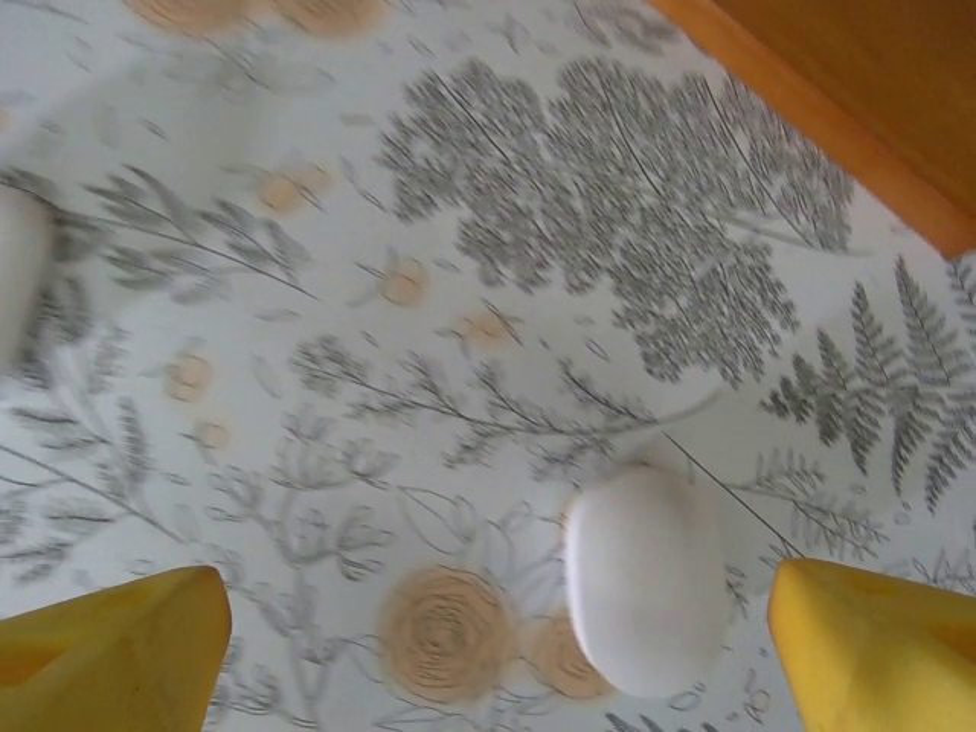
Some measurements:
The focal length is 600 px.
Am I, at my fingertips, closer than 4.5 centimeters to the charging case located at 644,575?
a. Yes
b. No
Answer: b
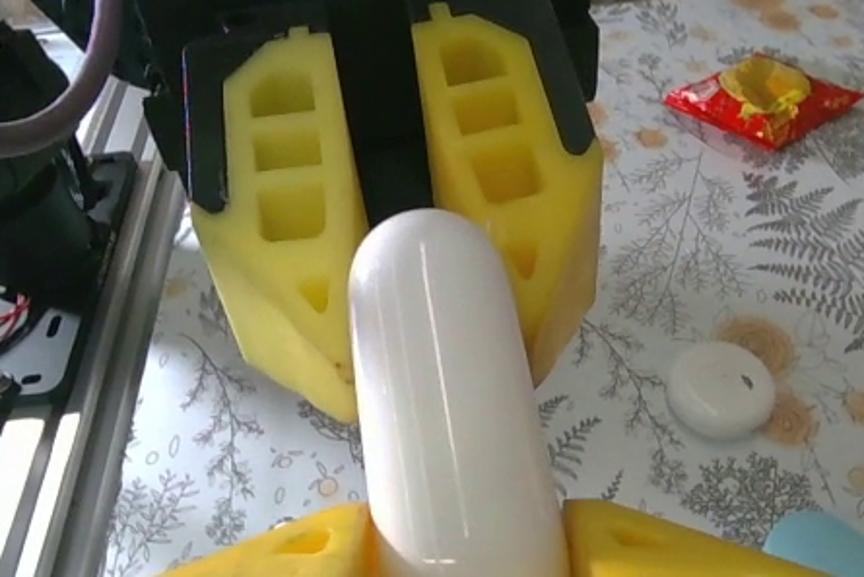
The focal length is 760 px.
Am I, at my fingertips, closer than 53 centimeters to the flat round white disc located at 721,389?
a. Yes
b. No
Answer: a
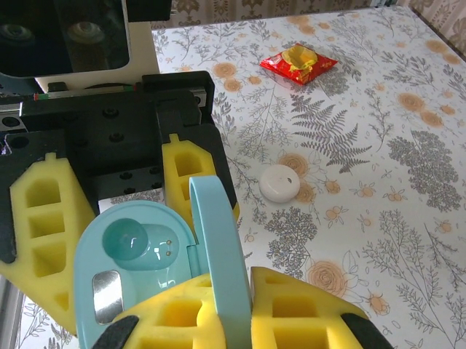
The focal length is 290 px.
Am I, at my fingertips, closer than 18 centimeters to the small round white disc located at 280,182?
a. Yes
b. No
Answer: b
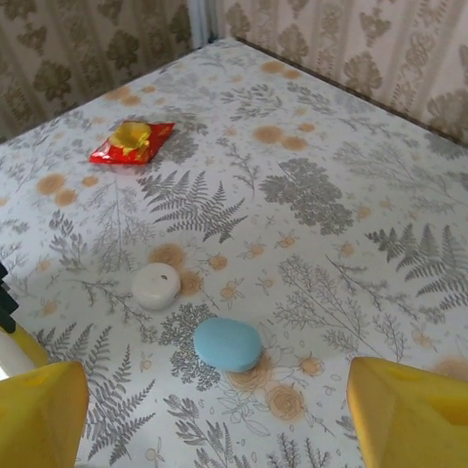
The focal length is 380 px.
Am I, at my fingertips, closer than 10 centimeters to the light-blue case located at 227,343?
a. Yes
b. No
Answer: b
